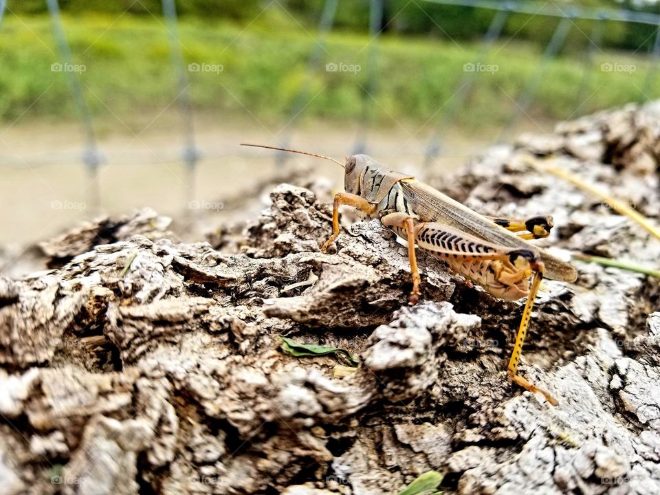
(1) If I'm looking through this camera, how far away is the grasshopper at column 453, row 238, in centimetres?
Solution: Roughly 9.6 centimetres.
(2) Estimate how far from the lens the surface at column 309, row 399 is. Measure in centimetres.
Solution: Roughly 7.6 centimetres.
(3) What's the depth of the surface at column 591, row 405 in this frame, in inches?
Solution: Roughly 3.5 inches.
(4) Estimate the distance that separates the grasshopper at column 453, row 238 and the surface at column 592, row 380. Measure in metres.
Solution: Roughly 0.026 metres.
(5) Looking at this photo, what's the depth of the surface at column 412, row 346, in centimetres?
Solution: Roughly 7.6 centimetres.
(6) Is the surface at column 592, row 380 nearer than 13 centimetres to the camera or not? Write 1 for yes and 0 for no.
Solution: 1
